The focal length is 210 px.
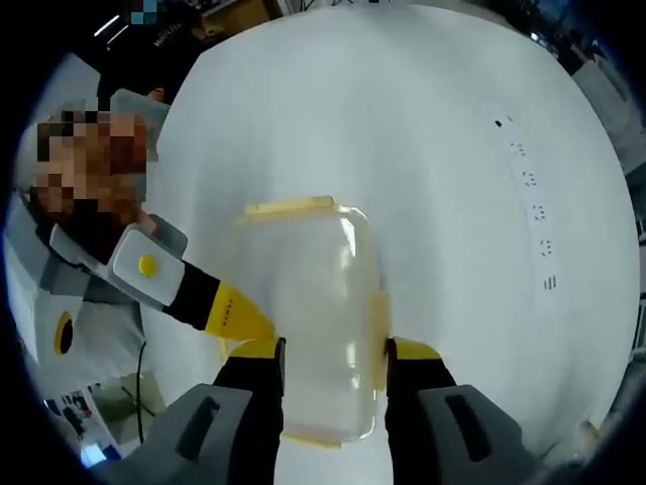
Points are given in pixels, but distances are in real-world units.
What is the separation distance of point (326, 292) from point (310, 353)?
65 mm

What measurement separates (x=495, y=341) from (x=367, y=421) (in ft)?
0.523

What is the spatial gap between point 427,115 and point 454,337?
24.6 cm

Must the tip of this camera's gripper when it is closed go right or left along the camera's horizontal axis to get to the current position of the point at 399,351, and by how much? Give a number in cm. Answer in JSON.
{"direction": "right", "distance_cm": 2.2}

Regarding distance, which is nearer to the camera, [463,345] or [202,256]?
[463,345]

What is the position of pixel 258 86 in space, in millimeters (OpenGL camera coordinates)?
(-117, 256, -257)

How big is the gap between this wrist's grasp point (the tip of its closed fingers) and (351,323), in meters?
0.065

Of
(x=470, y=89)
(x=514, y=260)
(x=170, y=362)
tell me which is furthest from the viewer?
(x=170, y=362)

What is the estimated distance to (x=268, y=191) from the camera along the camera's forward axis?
22.3 cm

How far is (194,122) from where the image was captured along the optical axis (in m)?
0.276

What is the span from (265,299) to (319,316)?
0.192 feet

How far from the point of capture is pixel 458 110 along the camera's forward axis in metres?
0.196

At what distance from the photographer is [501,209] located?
0.174 m

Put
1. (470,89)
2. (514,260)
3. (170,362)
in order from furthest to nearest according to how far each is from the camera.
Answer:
(170,362) → (470,89) → (514,260)

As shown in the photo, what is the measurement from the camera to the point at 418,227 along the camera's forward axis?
0.189 m

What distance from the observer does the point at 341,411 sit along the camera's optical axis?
0.178m

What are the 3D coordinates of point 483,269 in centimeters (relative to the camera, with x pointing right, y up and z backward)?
(15.0, -2.2, -17.1)

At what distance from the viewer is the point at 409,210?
0.633 feet

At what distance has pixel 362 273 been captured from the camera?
0.636 feet

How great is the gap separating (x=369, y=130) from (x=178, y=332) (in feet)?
1.183

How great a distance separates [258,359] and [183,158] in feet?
1.121

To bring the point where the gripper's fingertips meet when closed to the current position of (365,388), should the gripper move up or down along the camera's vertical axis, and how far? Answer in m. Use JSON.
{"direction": "down", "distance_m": 0.086}

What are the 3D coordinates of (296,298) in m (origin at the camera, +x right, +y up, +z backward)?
(-0.035, -0.051, -0.202)

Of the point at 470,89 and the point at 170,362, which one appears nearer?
the point at 470,89

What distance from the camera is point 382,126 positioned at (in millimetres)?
209

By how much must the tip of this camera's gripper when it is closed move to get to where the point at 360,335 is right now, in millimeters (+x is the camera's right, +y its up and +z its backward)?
(16, -28, -59)
